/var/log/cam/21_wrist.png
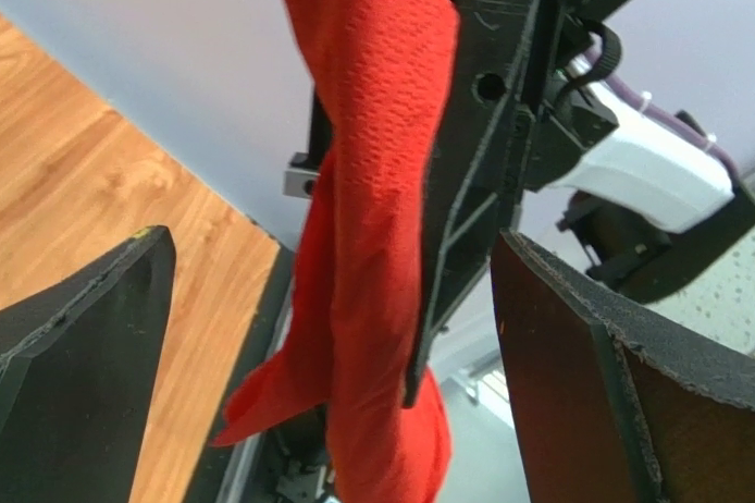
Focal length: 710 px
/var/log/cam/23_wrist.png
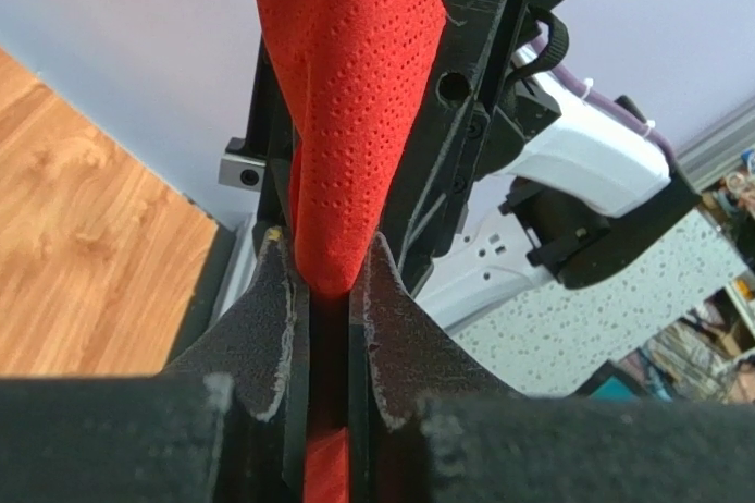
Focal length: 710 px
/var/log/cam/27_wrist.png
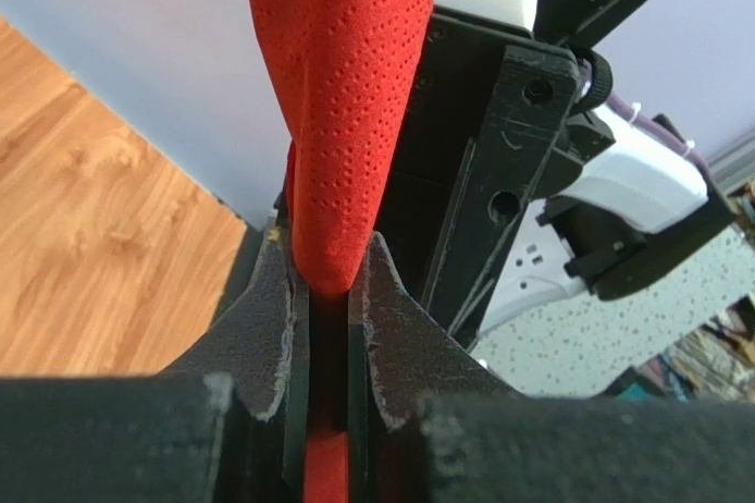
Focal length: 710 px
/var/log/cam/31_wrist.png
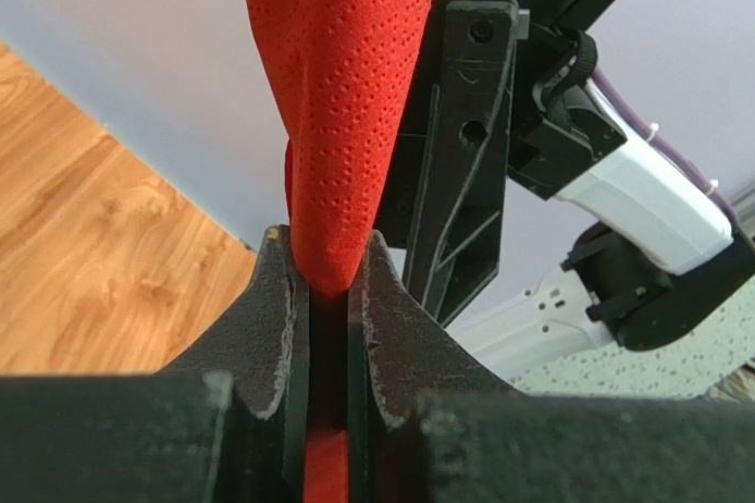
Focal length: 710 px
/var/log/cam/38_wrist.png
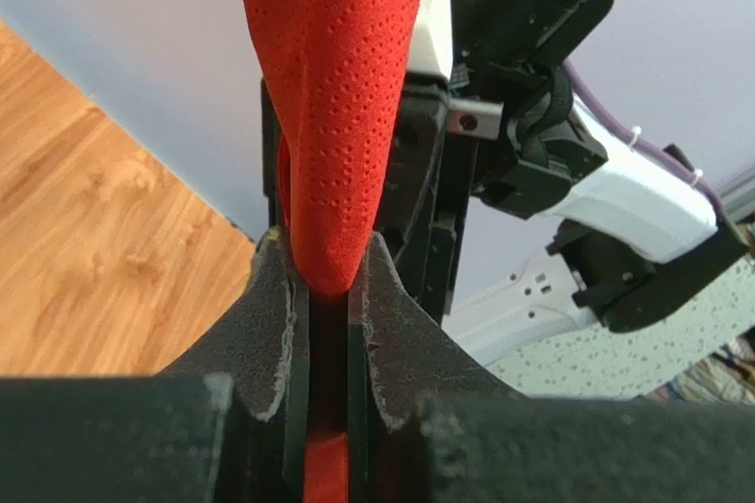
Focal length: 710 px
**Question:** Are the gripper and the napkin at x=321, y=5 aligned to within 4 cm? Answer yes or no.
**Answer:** No

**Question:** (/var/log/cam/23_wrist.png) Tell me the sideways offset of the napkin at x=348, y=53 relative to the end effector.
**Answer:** Right by 0.3 cm

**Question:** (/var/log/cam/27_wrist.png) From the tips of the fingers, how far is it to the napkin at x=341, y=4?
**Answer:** About 5.9 cm

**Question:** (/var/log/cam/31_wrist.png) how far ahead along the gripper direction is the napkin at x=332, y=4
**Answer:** About 0.6 cm

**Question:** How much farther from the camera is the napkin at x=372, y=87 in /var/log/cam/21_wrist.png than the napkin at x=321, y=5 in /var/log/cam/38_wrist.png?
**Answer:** 2.8 cm

